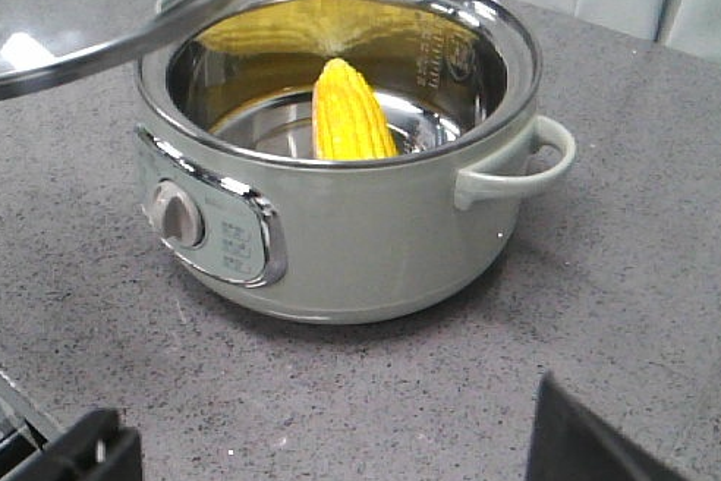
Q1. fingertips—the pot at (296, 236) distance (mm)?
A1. 258

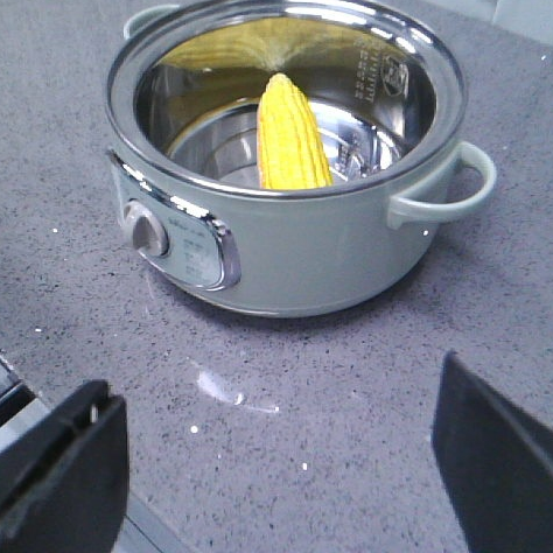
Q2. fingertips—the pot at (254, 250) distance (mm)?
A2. 223

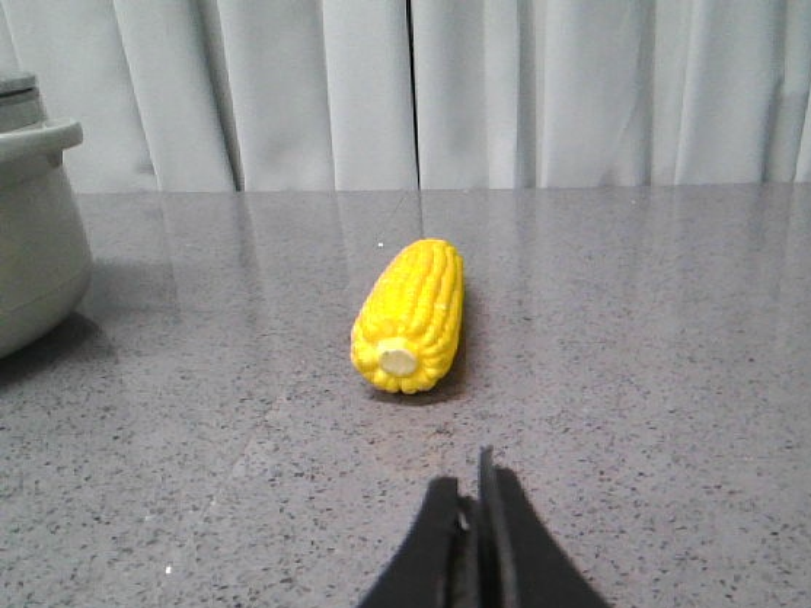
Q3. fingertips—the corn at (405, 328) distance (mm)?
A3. 215

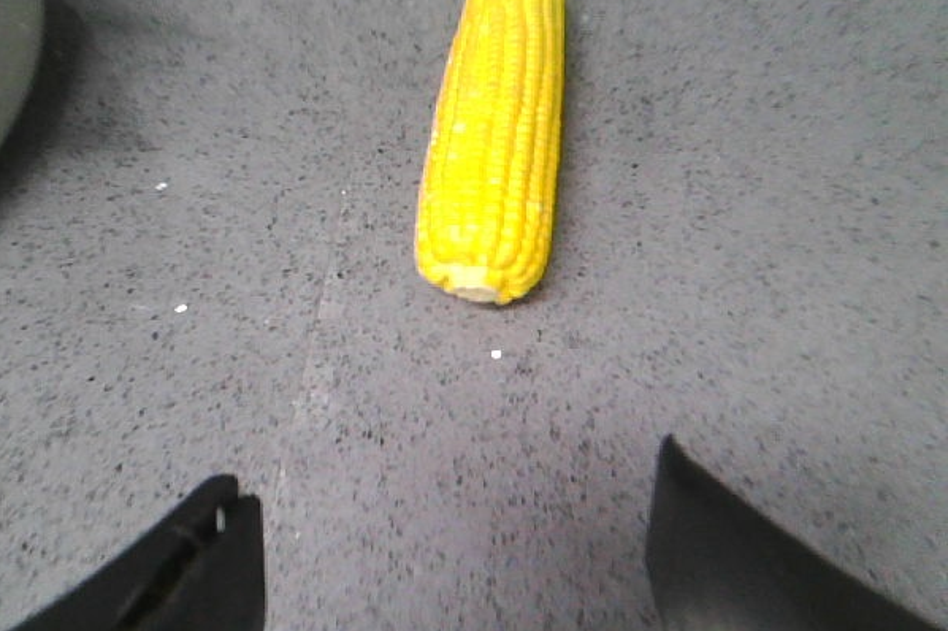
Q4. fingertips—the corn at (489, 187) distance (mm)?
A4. 179

